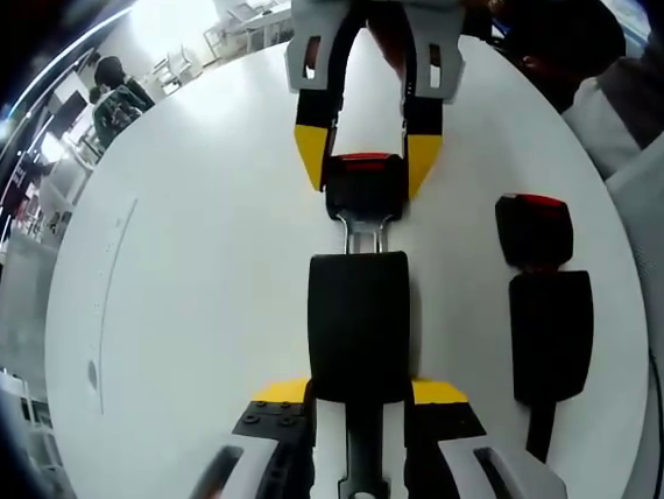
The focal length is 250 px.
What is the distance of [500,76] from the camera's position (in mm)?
219

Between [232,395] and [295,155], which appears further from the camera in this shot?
[295,155]

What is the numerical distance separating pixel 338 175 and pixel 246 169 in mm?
113

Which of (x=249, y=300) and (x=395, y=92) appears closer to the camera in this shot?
(x=249, y=300)

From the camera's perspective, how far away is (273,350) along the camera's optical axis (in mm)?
143

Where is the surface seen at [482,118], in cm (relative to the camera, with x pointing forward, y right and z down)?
(18.5, 14.5, -13.3)

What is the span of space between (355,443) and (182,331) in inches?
6.03

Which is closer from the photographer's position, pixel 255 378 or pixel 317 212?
pixel 255 378

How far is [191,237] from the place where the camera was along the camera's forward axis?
0.202 metres

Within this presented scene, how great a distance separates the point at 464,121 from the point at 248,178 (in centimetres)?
20.9

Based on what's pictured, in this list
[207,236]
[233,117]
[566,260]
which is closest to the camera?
[566,260]

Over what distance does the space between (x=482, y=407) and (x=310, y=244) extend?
0.496ft

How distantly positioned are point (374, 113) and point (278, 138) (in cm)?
9.8

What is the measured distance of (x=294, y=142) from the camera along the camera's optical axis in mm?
219

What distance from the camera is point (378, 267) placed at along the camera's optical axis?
110 mm

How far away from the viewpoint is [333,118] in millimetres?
130

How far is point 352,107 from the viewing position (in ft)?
0.739

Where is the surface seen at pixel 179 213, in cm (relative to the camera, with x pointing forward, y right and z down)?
(22.2, -16.1, -3.8)

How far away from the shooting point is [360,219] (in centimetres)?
15.3

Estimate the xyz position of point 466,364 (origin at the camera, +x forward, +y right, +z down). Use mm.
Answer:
(112, 74, 64)

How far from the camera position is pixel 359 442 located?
94mm

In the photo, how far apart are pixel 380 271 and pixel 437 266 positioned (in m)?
0.052

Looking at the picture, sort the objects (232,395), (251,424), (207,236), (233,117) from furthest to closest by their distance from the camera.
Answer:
(233,117) → (207,236) → (232,395) → (251,424)
